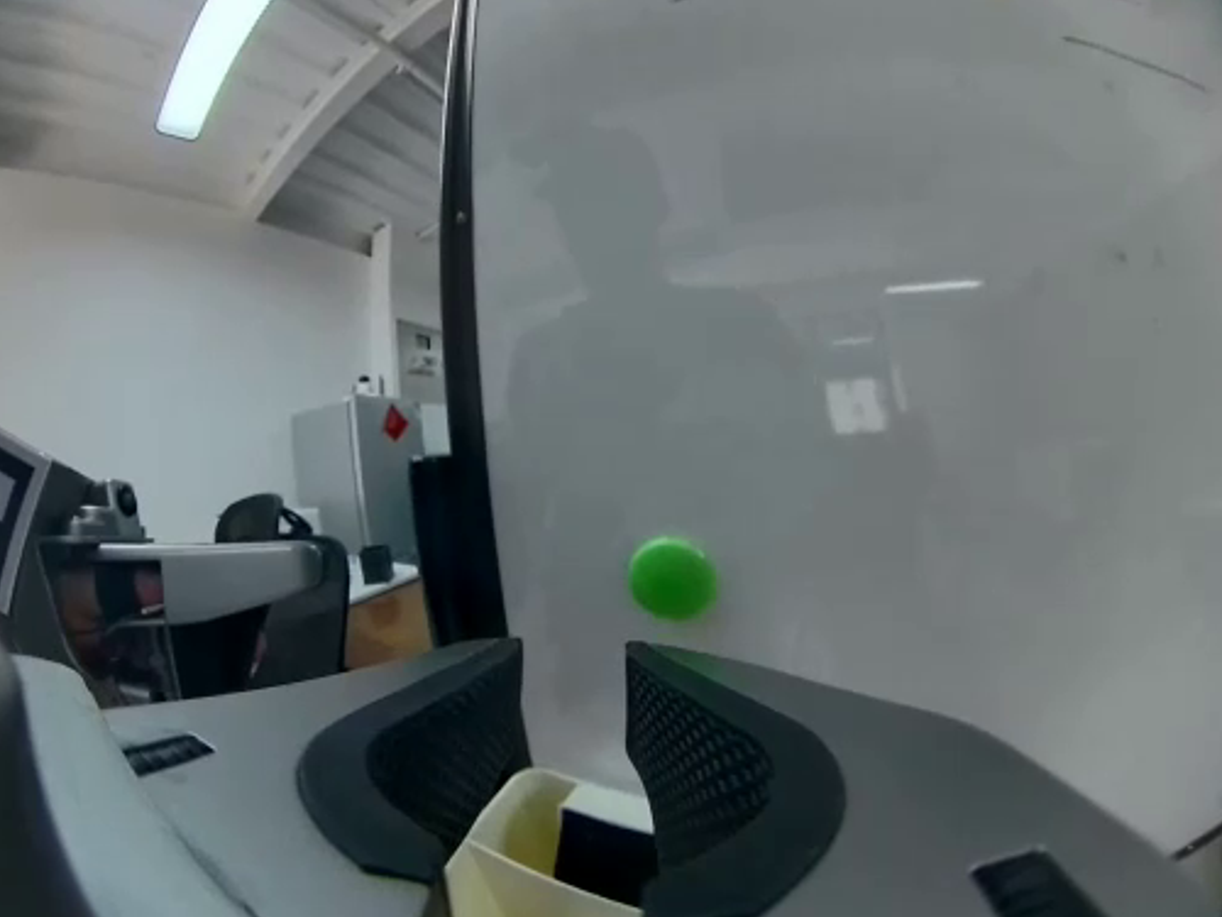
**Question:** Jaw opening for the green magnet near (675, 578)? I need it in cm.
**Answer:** approximately 3.1 cm

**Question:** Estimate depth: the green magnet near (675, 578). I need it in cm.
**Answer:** approximately 12.3 cm

